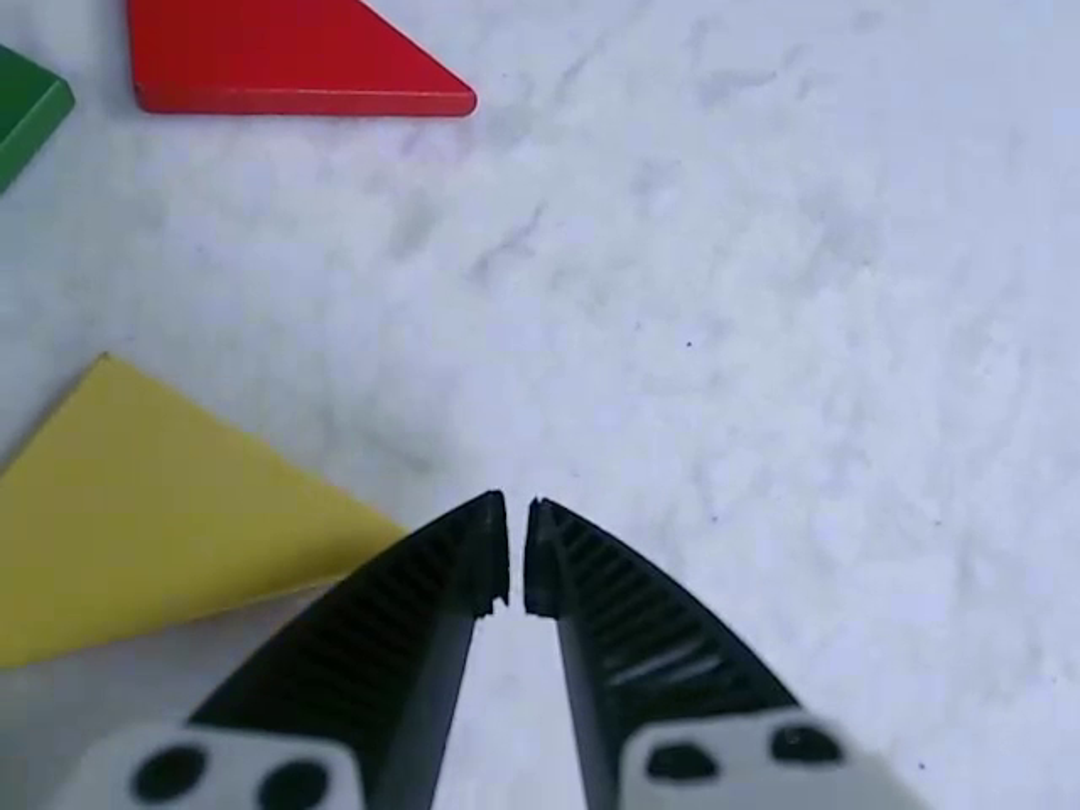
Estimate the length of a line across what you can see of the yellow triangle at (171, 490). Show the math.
True span ≈ 4.4 cm
Endpoints: (139, 372), (205, 614)
Span in the image = √((205 − 139)² + (614 − 372)²) = 251 px
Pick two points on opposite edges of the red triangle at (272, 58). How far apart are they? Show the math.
True span ≈ 5.9 cm
Endpoints: (132, 58), (432, 58)
Span in the image = 432 − 132 = 300 px
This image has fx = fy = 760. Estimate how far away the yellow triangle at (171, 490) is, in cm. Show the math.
Distance from the camera = focal length × true span / span in the image = 760 × 4.4 / 251 = 13.3 cm
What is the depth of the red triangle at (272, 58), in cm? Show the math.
Distance from the camera = focal length × true span / span in the image = 760 × 5.9 / 300 = 14.9 cm
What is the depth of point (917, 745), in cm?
17.1
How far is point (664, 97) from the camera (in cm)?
19.3
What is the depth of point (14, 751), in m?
0.122
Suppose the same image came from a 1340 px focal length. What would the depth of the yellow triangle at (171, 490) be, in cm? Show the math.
Distance from the camera = focal length × true span / span in the image = 1340 × 4.4 / 251 = 23.5 cm
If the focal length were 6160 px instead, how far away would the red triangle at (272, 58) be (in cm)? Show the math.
Distance from the camera = focal length × true span / span in the image = 6160 × 5.9 / 300 = 121.1 cm
